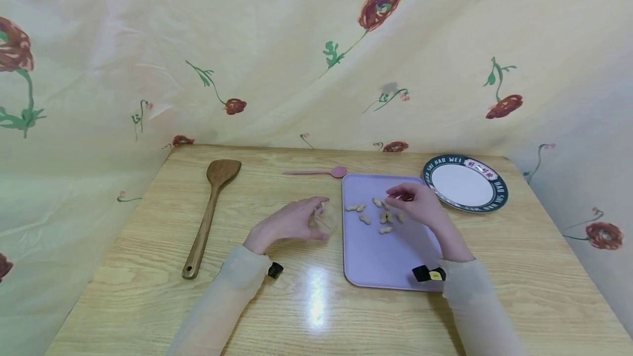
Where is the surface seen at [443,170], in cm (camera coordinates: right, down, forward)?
(36.3, -2.1, 62.9)

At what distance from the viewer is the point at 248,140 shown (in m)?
0.701

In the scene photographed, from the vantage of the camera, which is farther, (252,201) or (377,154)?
(377,154)

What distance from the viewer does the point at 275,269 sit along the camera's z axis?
444 millimetres

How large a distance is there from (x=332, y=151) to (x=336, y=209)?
0.723 ft

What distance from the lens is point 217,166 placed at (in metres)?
0.646

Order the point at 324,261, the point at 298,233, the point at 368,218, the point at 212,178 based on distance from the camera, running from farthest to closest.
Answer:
the point at 212,178
the point at 368,218
the point at 324,261
the point at 298,233

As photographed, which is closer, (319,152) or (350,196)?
(350,196)

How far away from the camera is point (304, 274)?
1.556 feet

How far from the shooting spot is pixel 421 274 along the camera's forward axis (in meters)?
0.416

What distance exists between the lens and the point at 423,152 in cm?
68.6

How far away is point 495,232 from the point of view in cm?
52.0

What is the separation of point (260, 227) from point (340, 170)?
30.4 centimetres

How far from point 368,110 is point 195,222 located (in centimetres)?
50.8

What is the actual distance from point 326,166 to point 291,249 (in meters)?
0.268

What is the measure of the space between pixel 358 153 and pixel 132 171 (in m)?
0.582

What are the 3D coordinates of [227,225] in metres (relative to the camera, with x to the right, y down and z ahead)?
(-0.190, 0.122, 0.549)

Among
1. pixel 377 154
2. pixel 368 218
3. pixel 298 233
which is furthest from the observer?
pixel 377 154

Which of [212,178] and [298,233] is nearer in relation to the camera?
[298,233]

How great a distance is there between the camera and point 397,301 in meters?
0.444

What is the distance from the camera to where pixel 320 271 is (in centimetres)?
47.5

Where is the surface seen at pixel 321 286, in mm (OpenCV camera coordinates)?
(26, 234, 457)

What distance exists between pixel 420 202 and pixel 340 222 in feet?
0.622
